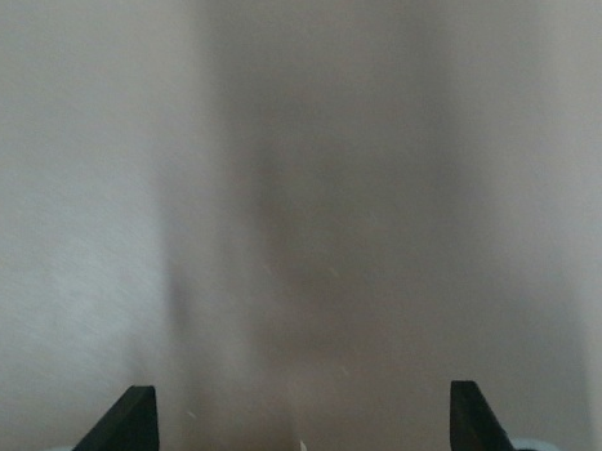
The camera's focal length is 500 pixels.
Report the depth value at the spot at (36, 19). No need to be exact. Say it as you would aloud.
Ten inches
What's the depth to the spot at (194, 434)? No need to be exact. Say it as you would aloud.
Eleven inches
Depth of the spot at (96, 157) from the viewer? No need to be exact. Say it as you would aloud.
Ten inches
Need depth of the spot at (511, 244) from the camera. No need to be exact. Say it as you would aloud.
Twelve inches
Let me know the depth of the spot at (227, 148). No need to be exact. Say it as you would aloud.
Eleven inches
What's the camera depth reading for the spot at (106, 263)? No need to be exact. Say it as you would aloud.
Ten inches
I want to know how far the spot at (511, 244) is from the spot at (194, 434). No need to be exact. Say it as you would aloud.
Eight inches
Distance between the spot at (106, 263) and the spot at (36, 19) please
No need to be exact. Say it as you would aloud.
Five inches
